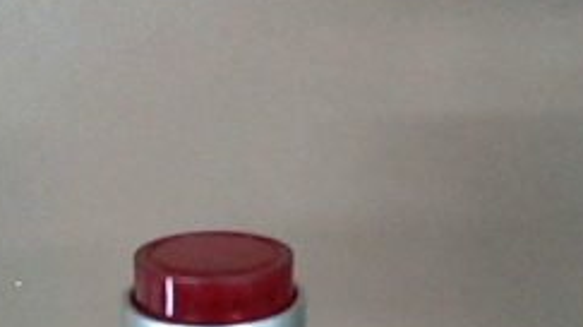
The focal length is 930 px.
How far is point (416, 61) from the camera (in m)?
0.273
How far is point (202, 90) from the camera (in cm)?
27.7
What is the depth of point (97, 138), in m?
0.282
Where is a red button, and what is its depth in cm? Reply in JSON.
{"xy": [193, 280], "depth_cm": 12.8}
